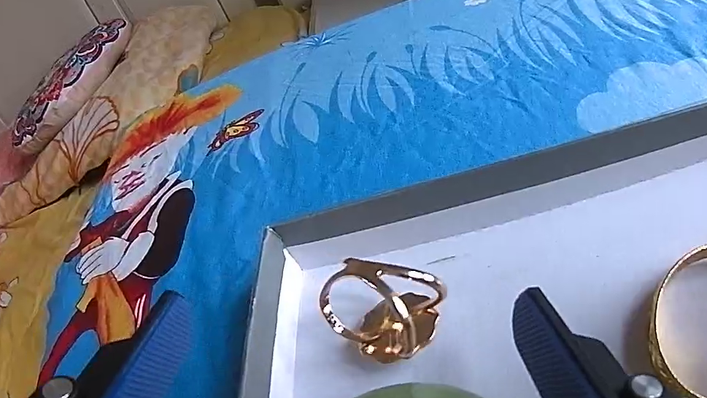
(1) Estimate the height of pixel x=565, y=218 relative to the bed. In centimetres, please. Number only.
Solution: 0.0
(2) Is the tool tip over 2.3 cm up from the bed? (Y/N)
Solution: Y
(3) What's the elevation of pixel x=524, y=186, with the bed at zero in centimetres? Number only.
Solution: 1.7
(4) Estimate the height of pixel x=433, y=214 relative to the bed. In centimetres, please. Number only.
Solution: 1.6
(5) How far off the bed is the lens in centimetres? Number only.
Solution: 15.0
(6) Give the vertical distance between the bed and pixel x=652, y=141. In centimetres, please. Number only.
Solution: 2.2
